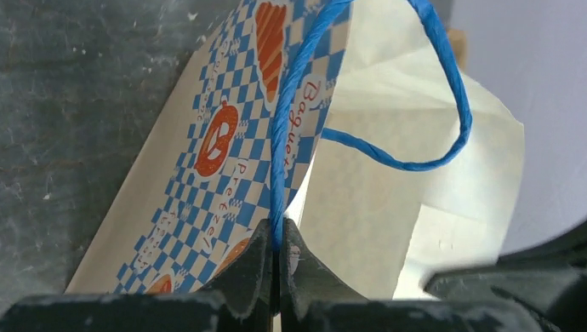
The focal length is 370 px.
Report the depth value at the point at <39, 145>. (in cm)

The depth is 30.5 cm.

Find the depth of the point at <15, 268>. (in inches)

Looks like 11.9 in.

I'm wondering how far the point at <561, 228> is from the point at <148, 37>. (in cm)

Best guess: 76.5 cm.

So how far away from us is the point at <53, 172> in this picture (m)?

I'd estimate 0.315 m.

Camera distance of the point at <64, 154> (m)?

That's 0.319 m.

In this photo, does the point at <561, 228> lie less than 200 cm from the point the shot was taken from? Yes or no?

Yes.

